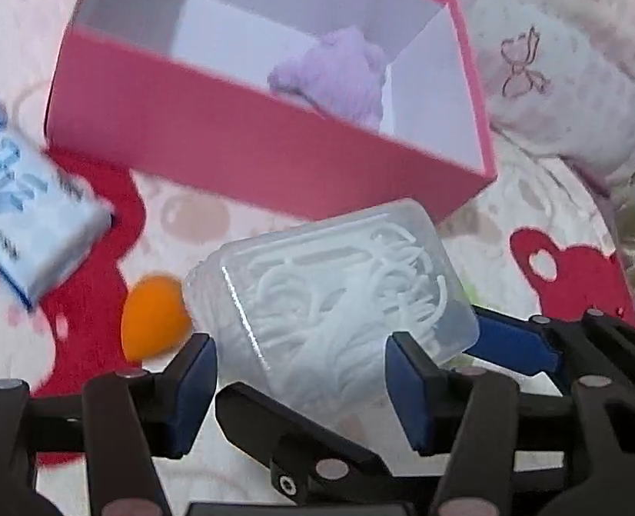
point (496, 37) depth value (metres)	0.506
true distance point (54, 119) to point (496, 37) (metres)	0.404
point (603, 188) z distance from camera (metres)	0.621
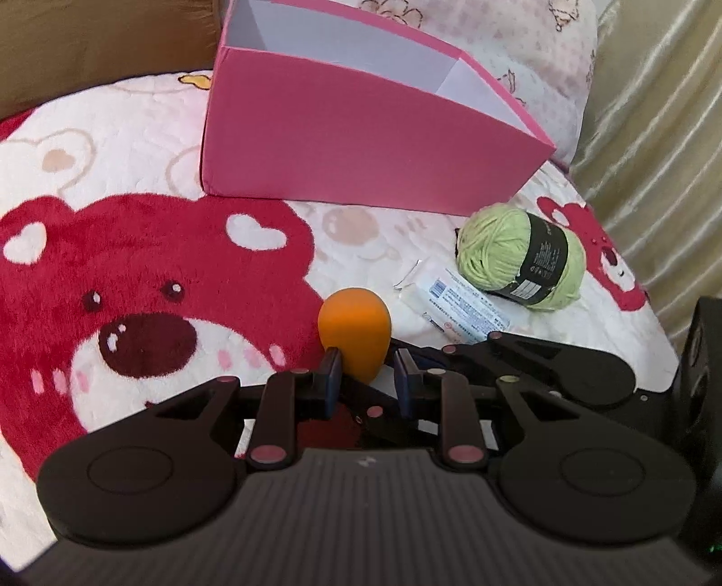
point (160, 96) depth value (metres)	0.239
true distance point (333, 271) to point (219, 94) (metres)	0.131
point (333, 271) z distance from camera (metres)	0.222
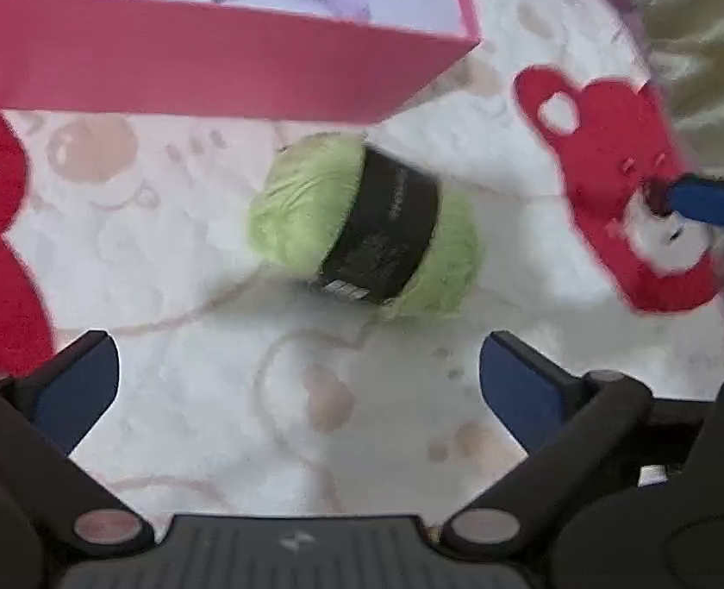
point (597, 254) depth value (metres)	0.447
true distance point (563, 404) to point (597, 254) (metres)	0.369
point (574, 322) z distance from camera (metres)	0.424
